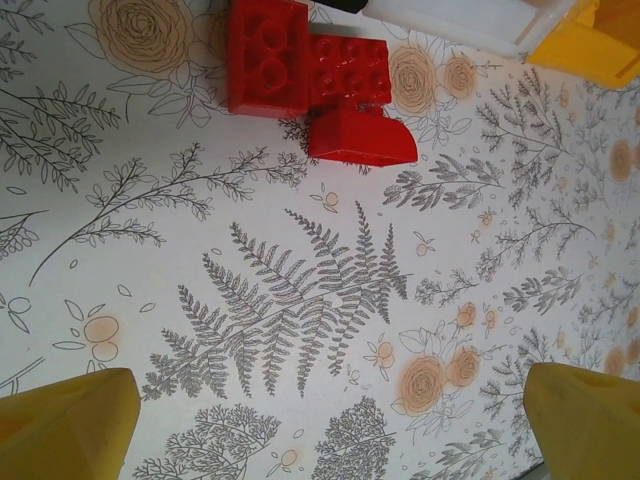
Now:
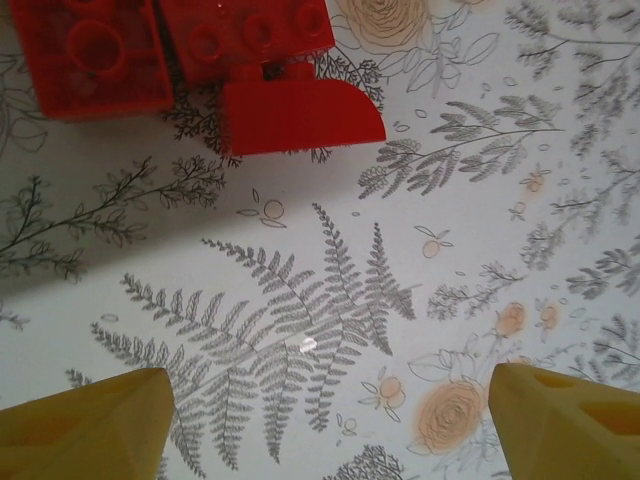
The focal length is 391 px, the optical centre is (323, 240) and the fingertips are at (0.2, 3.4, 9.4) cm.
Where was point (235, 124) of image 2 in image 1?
[342, 131]
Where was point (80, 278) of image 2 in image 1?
[205, 218]
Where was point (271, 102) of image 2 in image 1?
[362, 124]
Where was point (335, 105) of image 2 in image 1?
[394, 134]
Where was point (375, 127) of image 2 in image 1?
[413, 153]
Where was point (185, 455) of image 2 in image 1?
[240, 374]
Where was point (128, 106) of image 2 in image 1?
[281, 109]
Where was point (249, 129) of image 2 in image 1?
[349, 136]
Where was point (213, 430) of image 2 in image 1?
[264, 357]
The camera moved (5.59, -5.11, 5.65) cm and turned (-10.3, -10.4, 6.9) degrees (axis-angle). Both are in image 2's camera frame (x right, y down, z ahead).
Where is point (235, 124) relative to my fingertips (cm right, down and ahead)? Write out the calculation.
In image 1: (342, 131)
Lens distortion: small
Without the rotation = (342, 131) rotated by (10.3, 10.4, -6.9) degrees = (399, 40)
Parallax in x = 399 − 235 = 164 px
Pixels from centre = 399 − 323 = 76 px
Depth = (focal length × move right − pixels from centre × move ahead) ÷ parallax = (391 × 5.59 − 76 × 5.65) ÷ 164 = (2185.69 − 429.4) ÷ 164 = 1756.29 ÷ 164 = 10.7 cm
Right of the camera = (x − centre x) × depth ÷ focal length = (235 − 323) × 10.7 ÷ 391 = -2.4 cm
Down from the camera = (y − centre y) × depth ÷ focal length = (124 − 240) × 10.7 ÷ 391 = -3.2 cm
Offset = (right, down, depth) − fingertips = (-2.4, -3.2, 10.7) − (0.2, 3.4, 9.4) = (-2.6, -6.6, 1.3) cm
Between the fingers? no
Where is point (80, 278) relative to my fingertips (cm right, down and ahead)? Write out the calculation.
In image 1: (205, 218)
Lens distortion: small
Without the rotation = (205, 218) rotated by (10.3, 10.4, -6.9) degrees = (271, 158)
Parallax in x = 271 − 80 = 191 px
Pixels from centre = 271 − 323 = -52 px
Depth = (focal length × move right − pixels from centre × move ahead) ÷ parallax = (391 × 5.59 − (-52) × 5.65) ÷ 191 = (2185.69 − (-293.8)) ÷ 191 = 2479.49 ÷ 191 = 13.0 cm
Right of the camera = (x − centre x) × depth ÷ focal length = (80 − 323) × 13.0 ÷ 391 = -8.1 cm
Down from the camera = (y − centre y) × depth ÷ focal length = (278 − 240) × 13.0 ÷ 391 = 1.3 cm
Offset = (right, down, depth) − fingertips = (-8.1, 1.3, 13.0) − (0.2, 3.4, 9.4) = (-8.3, -2.1, 3.6) cm
Between the fingers? no
